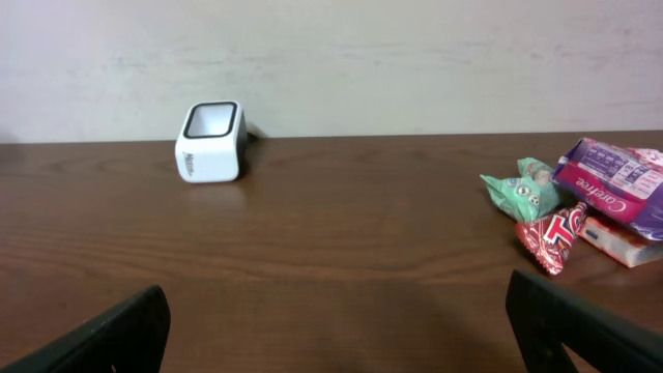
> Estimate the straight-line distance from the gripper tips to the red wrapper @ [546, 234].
The fingertips are 29.5cm from the red wrapper @ [546, 234].
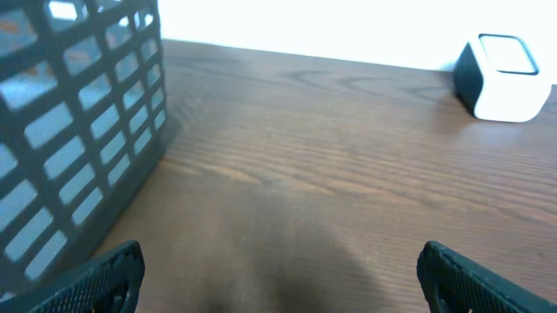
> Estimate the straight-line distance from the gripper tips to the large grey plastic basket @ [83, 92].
The fingertips are 14.9cm from the large grey plastic basket @ [83, 92].
